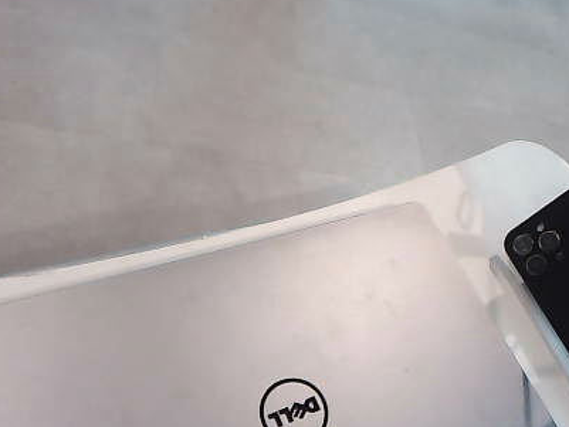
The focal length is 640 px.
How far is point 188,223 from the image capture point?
4.194 feet

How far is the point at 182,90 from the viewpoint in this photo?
1.477 m

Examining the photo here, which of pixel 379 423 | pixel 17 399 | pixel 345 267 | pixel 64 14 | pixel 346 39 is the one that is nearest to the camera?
pixel 17 399

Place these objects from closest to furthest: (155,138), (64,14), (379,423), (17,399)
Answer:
(17,399) → (379,423) → (155,138) → (64,14)

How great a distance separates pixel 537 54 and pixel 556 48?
0.099 m

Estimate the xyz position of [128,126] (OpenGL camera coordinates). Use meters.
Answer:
(-0.316, 0.176, -1.380)

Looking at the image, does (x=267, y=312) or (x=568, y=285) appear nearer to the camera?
(x=267, y=312)

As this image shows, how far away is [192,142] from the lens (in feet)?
4.584

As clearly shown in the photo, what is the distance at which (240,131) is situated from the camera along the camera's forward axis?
144.9 cm

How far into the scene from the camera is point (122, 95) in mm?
1424

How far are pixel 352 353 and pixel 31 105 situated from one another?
1.135 metres

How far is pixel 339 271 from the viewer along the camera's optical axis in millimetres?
430

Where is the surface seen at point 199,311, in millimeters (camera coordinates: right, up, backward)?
(-50, -58, -389)

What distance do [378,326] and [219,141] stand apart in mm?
1050

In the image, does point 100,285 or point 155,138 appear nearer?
point 100,285

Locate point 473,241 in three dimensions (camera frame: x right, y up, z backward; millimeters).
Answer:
(150, -22, -501)

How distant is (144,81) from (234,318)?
1.159 m

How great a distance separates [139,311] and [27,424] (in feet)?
0.265

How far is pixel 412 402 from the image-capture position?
0.386 m

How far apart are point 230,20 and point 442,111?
22.83 inches

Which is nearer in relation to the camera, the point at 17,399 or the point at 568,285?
the point at 17,399

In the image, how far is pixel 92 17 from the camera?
153.7 centimetres

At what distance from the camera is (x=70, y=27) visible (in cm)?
150.1
